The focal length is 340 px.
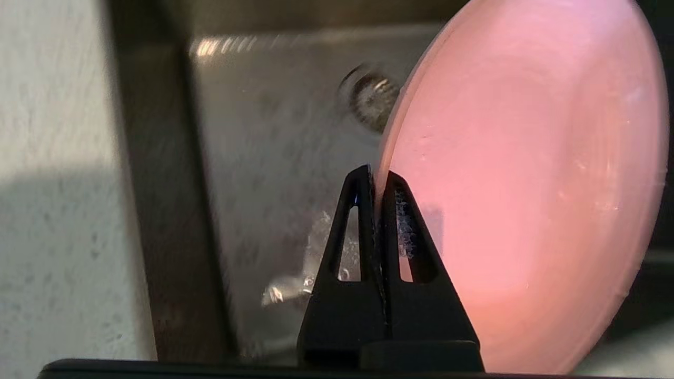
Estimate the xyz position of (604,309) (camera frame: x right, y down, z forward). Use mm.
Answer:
(145, 62, 182)

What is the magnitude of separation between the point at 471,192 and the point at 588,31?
0.091 m

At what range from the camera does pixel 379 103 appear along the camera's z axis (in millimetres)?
446

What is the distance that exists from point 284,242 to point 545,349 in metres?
0.271

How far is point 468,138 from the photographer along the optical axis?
0.155 meters

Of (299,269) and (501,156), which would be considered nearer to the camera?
(501,156)

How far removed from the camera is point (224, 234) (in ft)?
1.222

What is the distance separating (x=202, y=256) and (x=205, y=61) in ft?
0.770

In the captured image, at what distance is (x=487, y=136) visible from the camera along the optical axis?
0.159 m

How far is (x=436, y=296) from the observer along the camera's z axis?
3.14 inches

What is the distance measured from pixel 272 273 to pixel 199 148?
0.161 meters

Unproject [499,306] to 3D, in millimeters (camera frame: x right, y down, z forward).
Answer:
(87, 59, 180)

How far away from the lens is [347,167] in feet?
1.383

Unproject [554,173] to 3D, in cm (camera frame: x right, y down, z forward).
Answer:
(11.7, -1.1, 18.1)

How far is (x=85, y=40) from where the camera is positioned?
0.613ft

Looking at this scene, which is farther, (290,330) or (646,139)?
(290,330)

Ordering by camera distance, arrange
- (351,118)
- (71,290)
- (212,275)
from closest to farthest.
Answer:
(71,290), (212,275), (351,118)

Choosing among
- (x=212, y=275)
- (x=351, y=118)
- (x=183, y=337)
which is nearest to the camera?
(x=183, y=337)

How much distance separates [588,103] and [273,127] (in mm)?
314

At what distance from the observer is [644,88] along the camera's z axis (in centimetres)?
17.0

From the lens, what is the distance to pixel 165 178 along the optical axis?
24.7cm

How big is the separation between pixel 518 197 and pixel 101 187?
0.215m

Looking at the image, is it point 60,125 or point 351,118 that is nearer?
point 60,125
